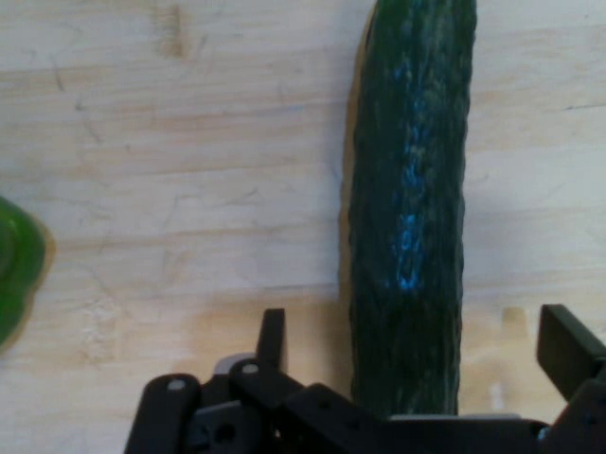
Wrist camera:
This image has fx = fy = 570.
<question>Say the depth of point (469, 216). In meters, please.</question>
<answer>I'd estimate 0.227 m.</answer>
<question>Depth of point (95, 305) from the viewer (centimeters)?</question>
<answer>Looks like 22.8 cm.</answer>
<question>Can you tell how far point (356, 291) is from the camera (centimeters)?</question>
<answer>It's about 19.8 cm away.</answer>
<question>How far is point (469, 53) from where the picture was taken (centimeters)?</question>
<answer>Approximately 20.5 cm.</answer>
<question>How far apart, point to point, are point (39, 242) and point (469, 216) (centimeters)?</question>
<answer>16.4 cm or so.</answer>
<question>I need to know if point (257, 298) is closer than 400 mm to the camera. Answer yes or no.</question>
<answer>yes</answer>
